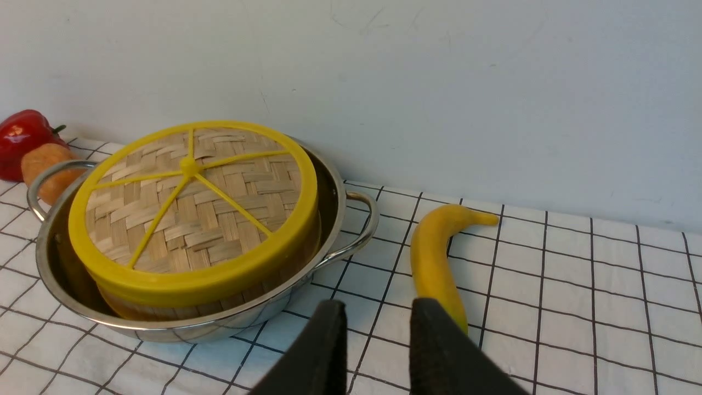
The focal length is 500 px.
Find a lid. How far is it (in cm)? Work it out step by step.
Pixel: (193, 209)
Edges: (76, 252), (314, 173)
Size in the image = sqrt((314 - 76)^2 + (252 - 173)^2) = 251 px
Real size: about 21.2 cm
Depth = focal length * real size / size in the image = 500 * 21.2 / 251 = 42.2 cm
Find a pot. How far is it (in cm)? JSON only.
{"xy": [69, 283], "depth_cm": 42.0}
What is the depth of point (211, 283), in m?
0.391
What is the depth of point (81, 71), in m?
0.628
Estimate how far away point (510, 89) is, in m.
0.499
